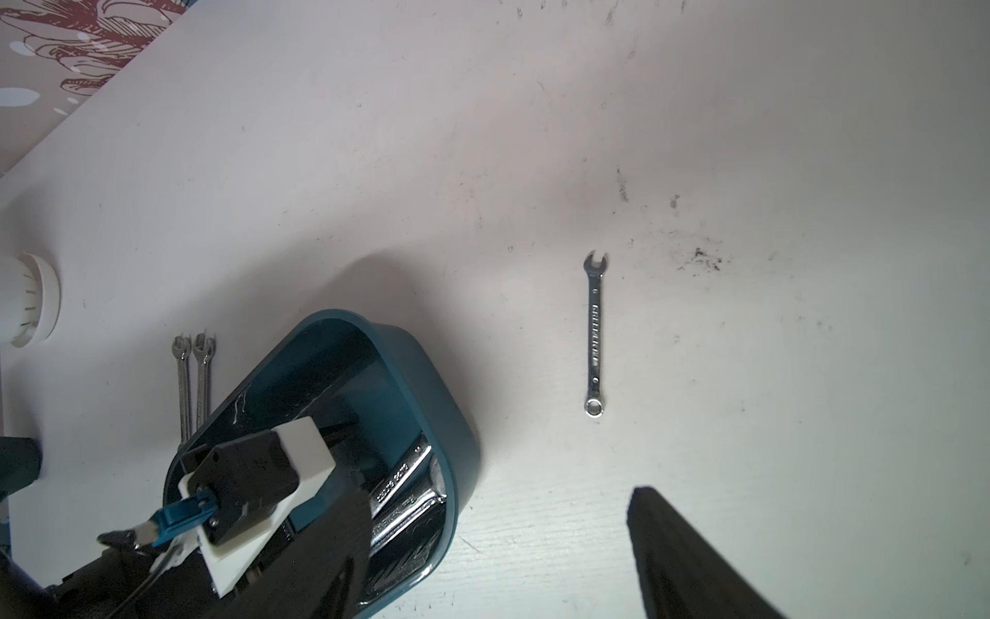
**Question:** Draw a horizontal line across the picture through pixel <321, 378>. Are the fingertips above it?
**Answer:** No

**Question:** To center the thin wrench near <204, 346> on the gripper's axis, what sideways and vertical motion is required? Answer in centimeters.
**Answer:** 30.6 cm left, 10.7 cm down

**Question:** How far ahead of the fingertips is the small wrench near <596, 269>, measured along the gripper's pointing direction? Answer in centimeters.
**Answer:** Approx. 15.3 cm

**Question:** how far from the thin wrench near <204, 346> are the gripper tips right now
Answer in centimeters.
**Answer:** Approx. 40.2 cm

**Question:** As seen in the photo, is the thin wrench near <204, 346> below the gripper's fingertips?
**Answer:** No

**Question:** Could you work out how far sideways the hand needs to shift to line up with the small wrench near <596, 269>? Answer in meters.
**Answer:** 0.064 m right

